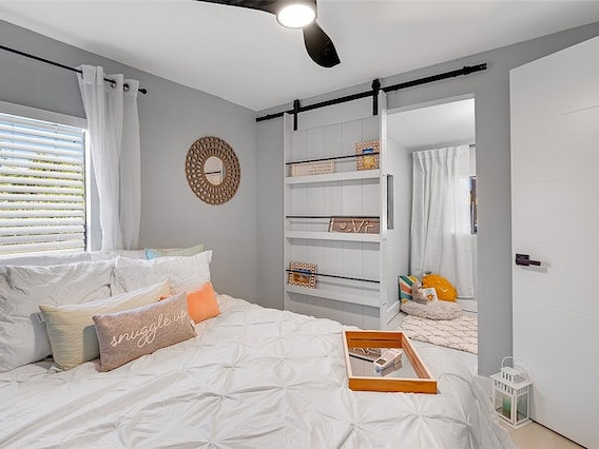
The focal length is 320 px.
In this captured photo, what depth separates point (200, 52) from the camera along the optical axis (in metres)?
2.34

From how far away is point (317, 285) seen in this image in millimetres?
3321

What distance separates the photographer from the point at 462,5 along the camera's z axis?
187 centimetres

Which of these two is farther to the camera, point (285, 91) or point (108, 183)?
point (285, 91)

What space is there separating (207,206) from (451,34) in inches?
95.0

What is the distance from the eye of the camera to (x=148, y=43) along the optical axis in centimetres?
221

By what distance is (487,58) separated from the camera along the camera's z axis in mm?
2410

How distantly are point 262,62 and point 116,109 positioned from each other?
1.13m

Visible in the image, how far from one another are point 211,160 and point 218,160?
10 cm

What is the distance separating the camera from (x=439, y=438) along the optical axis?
39.4 inches

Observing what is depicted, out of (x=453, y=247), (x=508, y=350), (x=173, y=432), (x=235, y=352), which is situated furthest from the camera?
(x=453, y=247)

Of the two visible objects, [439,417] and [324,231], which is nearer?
[439,417]

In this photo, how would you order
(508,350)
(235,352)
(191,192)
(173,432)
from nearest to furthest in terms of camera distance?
1. (173,432)
2. (235,352)
3. (508,350)
4. (191,192)

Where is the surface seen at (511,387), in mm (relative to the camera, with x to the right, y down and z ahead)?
(1356, 1041, 2099)

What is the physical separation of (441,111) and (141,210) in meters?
3.18

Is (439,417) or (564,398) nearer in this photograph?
(439,417)

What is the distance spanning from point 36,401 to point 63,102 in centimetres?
188

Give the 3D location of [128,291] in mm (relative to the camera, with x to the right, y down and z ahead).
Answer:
(-974, 380, 1817)

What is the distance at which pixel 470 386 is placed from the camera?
1.39 meters

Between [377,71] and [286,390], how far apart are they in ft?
8.29

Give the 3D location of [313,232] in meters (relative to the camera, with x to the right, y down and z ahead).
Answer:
(0.14, 0.08, 3.25)

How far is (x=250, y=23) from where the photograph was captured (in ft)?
6.57

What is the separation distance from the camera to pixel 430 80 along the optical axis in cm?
260
